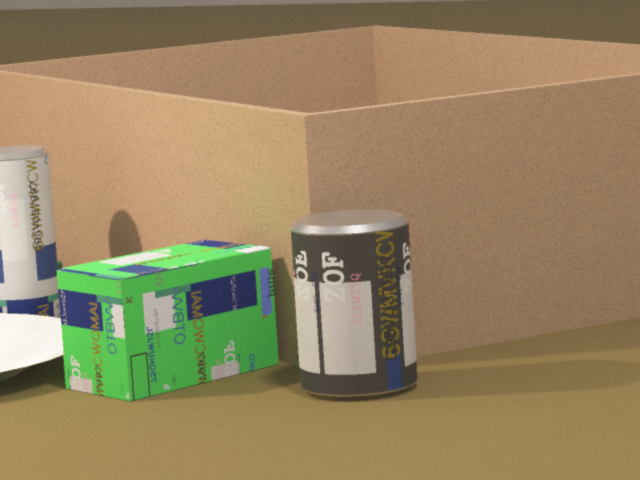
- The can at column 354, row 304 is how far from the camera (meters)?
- 1.55 m
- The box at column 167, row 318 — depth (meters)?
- 1.62 m
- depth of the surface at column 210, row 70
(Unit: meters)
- 2.24 m
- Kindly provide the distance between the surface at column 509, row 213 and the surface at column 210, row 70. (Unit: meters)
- 0.60 m
